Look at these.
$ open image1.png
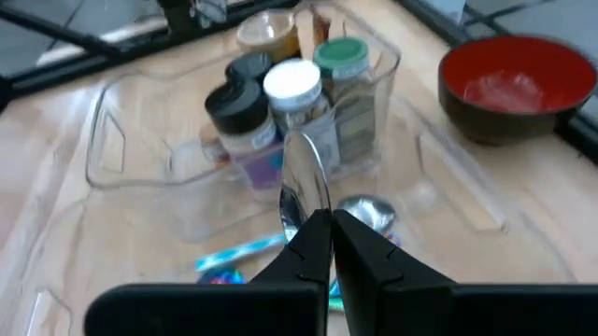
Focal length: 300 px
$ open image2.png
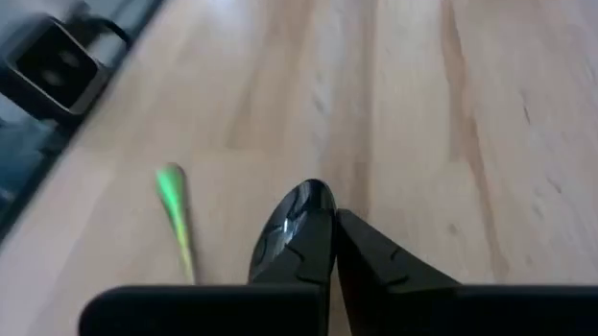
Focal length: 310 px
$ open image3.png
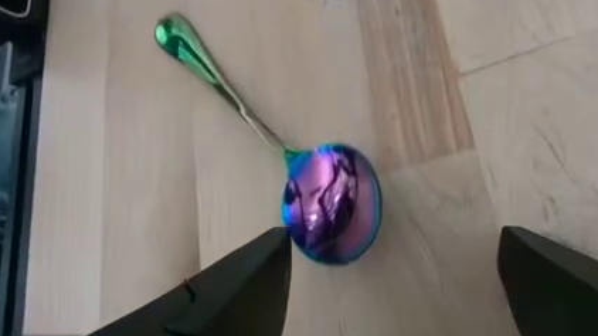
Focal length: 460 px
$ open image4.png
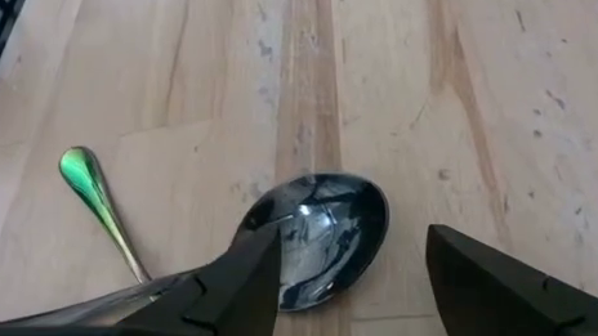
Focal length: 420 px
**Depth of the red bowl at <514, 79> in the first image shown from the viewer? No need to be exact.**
about 276 mm

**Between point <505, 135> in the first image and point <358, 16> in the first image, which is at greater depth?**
point <358, 16> in the first image

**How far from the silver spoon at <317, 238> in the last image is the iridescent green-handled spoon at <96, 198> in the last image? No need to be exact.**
about 92 mm

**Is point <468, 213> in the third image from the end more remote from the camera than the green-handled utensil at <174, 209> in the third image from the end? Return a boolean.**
false

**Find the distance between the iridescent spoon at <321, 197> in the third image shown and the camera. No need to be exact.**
about 113 mm

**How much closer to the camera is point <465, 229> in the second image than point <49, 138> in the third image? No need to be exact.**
90 mm

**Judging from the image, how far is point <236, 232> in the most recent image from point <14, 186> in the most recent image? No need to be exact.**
about 110 mm

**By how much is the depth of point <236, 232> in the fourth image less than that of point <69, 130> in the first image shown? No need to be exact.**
331 mm

